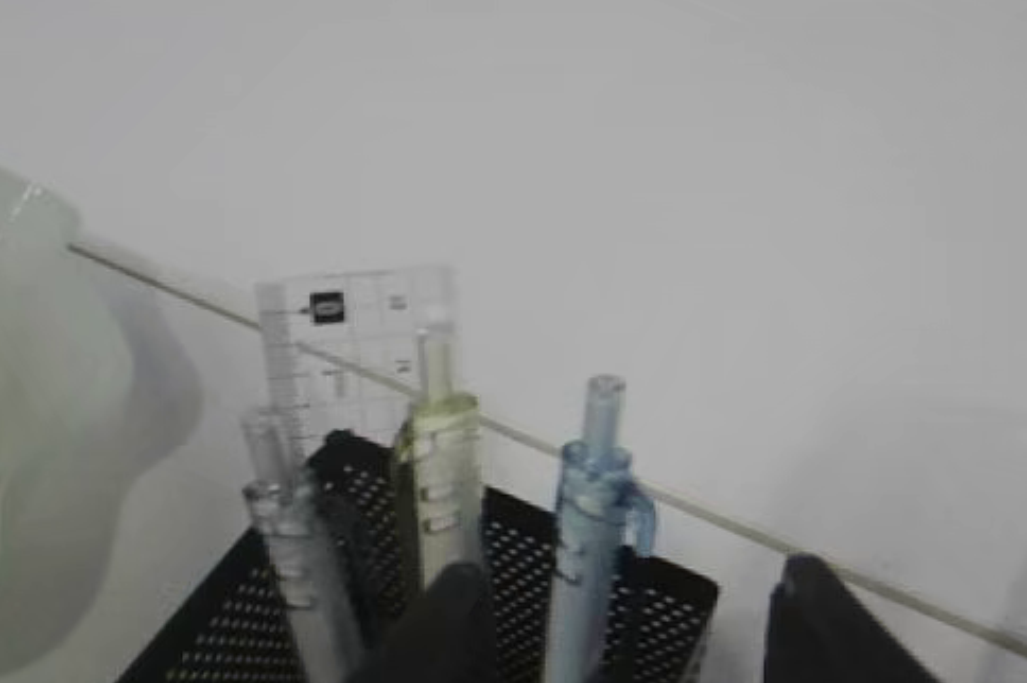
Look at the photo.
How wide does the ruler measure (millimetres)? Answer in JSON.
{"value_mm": 22}
